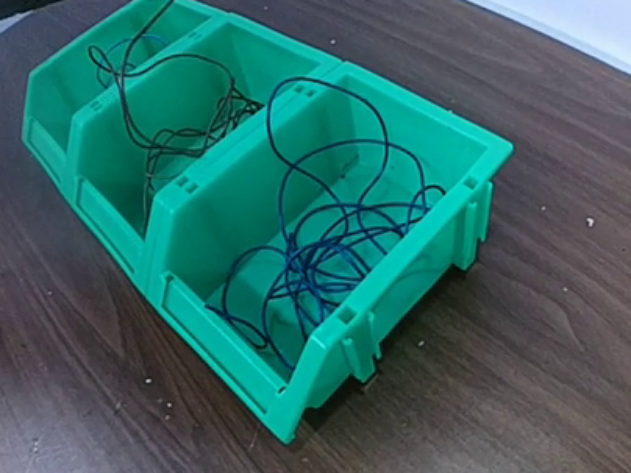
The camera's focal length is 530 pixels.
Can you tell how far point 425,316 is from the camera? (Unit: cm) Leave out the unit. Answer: 29.4
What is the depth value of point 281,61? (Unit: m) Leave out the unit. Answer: 0.349
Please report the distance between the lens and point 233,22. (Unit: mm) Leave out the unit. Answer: 364
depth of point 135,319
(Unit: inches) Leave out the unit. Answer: 13.0
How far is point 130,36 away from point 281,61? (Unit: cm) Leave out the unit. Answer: 18.3
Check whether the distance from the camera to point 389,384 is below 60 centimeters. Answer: Yes.
